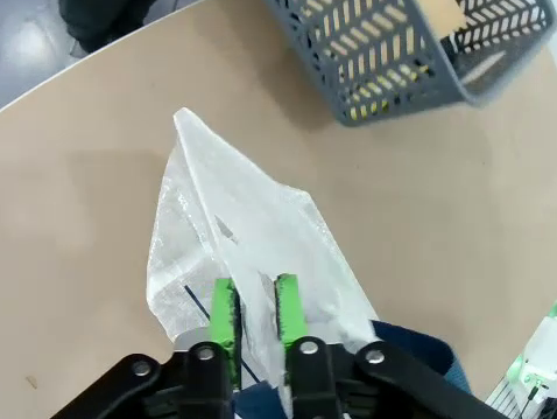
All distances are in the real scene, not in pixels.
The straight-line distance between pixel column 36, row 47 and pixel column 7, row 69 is 10.8 cm.
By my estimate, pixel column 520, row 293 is 51.0 cm from the camera.
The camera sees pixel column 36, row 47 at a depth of 102.3 cm.
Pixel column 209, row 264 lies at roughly 33.8 cm from the camera.
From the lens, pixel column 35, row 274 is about 28.6 cm away.
